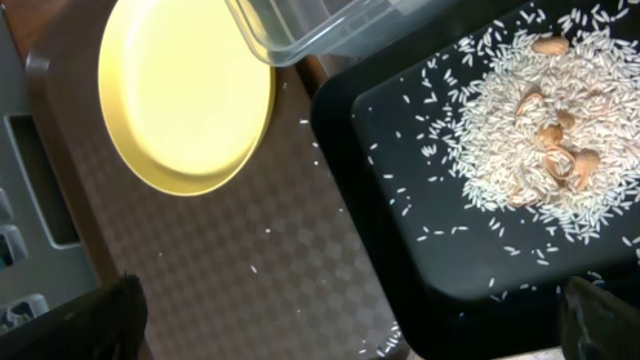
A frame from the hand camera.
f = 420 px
<question>Straight-line distance, pixel (63, 234) to pixel (1, 174)?
A. 29.9 centimeters B. 7.9 centimeters C. 58.4 centimeters D. 15.3 centimeters</question>
<answer>B</answer>
<question>What's the depth of pixel (634, 65) in this frame?
A. 36.7 centimeters B. 65.0 centimeters C. 20.7 centimeters D. 11.7 centimeters</question>
<answer>C</answer>
<question>Tell me the distance between the camera and pixel (63, 234).
A. 43.7 centimeters B. 26.2 centimeters</question>
<answer>A</answer>
